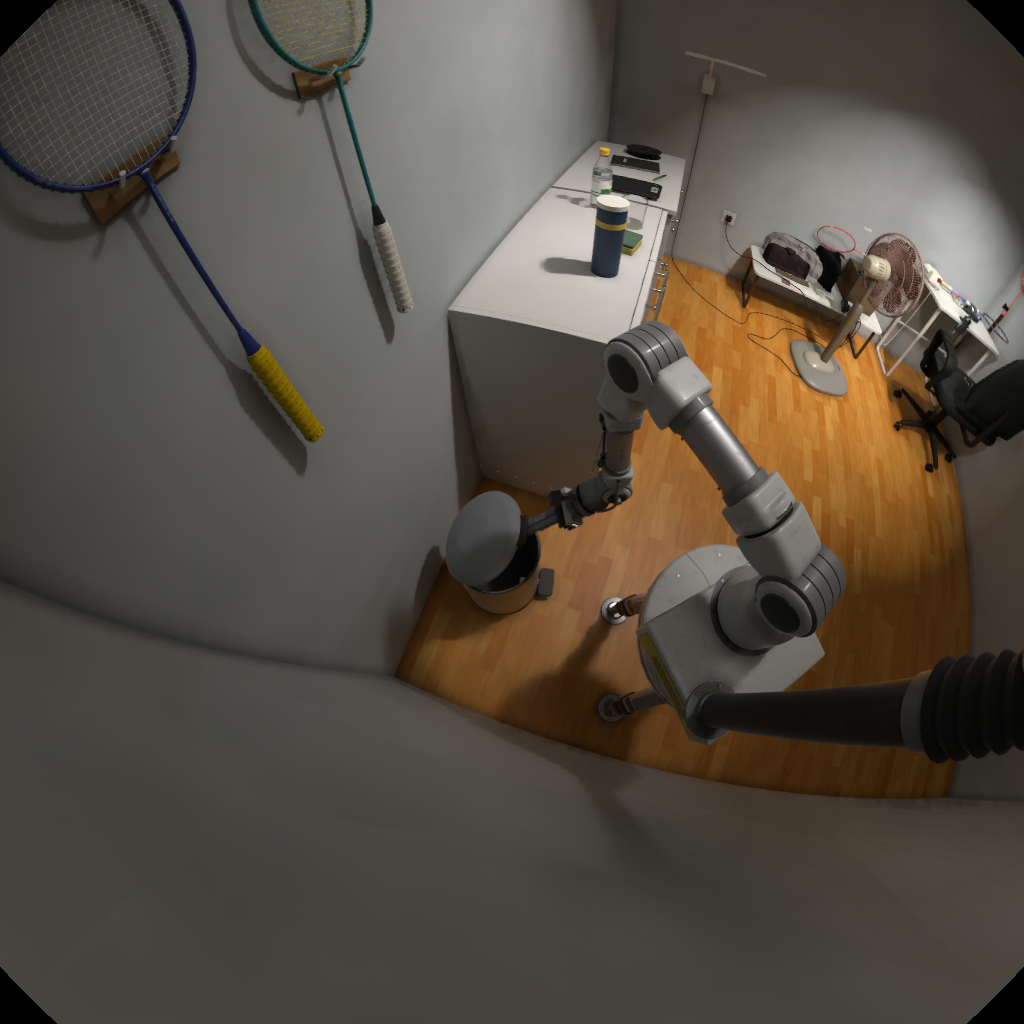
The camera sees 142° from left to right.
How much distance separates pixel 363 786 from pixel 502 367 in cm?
91.3

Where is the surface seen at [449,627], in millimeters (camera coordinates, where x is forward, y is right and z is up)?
(1354, -212, -392)

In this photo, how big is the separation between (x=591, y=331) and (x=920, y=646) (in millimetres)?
2023

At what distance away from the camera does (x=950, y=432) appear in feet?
5.18

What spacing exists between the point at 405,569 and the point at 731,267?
2.60 metres

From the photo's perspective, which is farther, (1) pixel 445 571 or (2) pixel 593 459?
(1) pixel 445 571

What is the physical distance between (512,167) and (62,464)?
1154 millimetres

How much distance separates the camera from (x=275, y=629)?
0.62 metres

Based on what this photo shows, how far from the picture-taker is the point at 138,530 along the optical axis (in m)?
0.32

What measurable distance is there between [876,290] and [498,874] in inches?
97.03

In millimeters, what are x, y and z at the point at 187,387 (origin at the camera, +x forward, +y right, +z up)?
(337, -352, 135)

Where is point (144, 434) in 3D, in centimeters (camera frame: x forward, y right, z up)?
(30.0, -37.7, 8.0)

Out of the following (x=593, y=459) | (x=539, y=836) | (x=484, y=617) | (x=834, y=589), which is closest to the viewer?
(x=539, y=836)

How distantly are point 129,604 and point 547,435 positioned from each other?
41.84 inches

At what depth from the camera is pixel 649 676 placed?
655 millimetres

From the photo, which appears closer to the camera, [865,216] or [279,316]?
[279,316]

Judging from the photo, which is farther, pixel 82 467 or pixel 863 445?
pixel 863 445

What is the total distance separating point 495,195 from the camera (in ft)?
2.71

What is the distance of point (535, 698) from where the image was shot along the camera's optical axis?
4.093 feet

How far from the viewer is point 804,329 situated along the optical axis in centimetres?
193.6

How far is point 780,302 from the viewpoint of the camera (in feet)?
6.69

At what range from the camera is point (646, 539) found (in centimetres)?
145.2

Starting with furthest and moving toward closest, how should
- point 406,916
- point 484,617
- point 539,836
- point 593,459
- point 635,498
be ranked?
1. point 635,498
2. point 484,617
3. point 593,459
4. point 539,836
5. point 406,916
